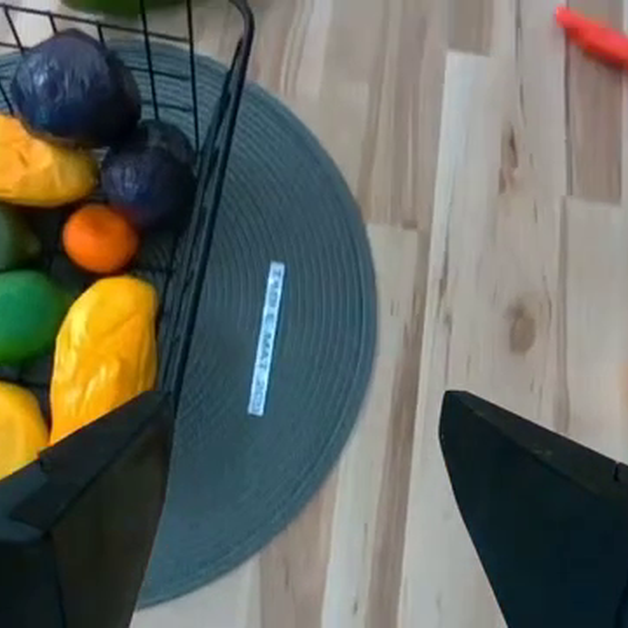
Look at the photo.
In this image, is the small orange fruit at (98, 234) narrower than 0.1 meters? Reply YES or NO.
YES.

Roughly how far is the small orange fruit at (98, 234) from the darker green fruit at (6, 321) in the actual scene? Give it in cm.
Looks like 7.2 centimeters.

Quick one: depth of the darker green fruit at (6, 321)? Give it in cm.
It's about 30.6 centimeters away.

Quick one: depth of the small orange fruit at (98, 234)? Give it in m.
Roughly 0.333 meters.

